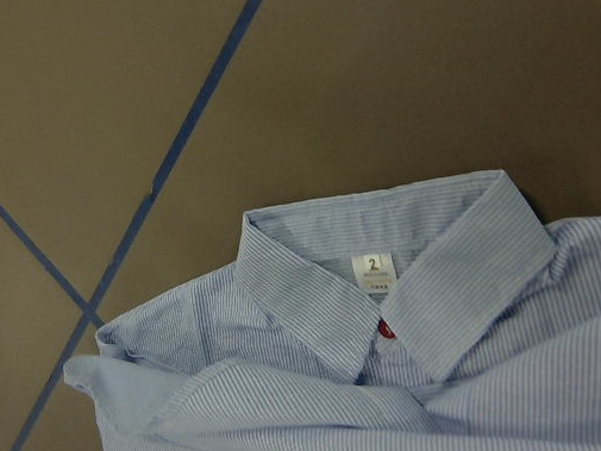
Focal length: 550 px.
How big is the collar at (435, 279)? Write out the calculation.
Actual size ≈ 16.8 cm
Edges: (264, 309), (547, 261)
Apparent size = √((547 - 264)² + (309 - 261)²) = 287 px
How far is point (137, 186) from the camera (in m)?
0.42
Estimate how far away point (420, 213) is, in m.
0.31
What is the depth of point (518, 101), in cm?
28.1
